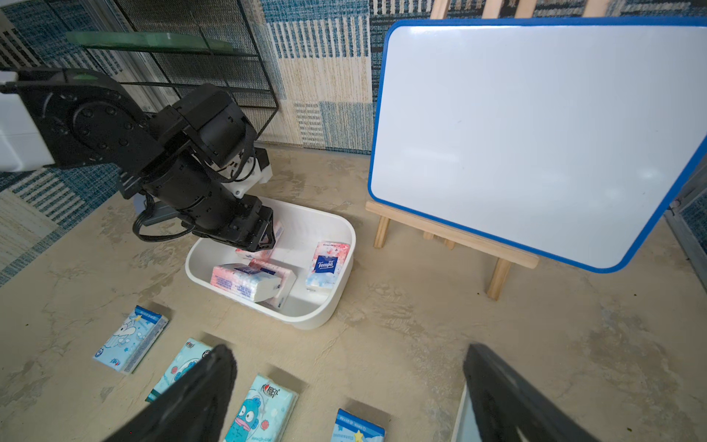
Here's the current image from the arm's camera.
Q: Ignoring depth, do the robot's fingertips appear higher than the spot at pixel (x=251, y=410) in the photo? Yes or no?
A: Yes.
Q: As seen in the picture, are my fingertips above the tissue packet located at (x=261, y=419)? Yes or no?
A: Yes.
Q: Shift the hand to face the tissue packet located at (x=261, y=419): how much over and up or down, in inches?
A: Left: 3.8 inches and down: 8.5 inches.
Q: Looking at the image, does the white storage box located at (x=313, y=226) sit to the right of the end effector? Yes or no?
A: No.
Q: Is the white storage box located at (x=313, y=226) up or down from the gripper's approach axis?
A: Down.
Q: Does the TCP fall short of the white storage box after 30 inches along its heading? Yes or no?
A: No.
